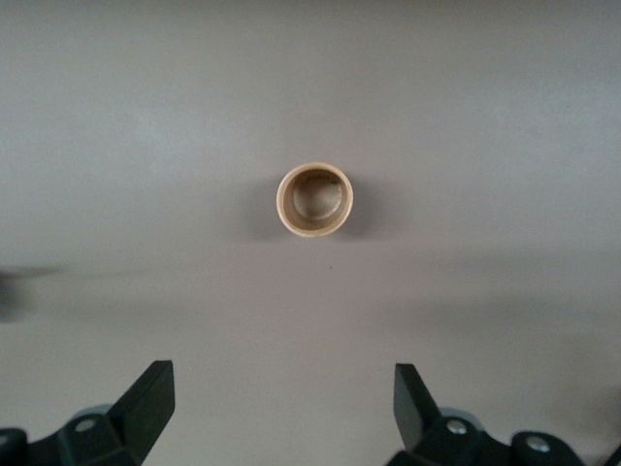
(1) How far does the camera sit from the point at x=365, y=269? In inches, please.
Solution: 21.2 in
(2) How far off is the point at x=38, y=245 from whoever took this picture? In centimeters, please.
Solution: 56.0 cm
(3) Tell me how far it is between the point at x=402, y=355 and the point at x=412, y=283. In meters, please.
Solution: 0.112 m
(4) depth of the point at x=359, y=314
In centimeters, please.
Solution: 55.0 cm
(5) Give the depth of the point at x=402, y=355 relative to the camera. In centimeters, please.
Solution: 55.8 cm
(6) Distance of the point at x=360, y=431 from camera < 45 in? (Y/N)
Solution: Y
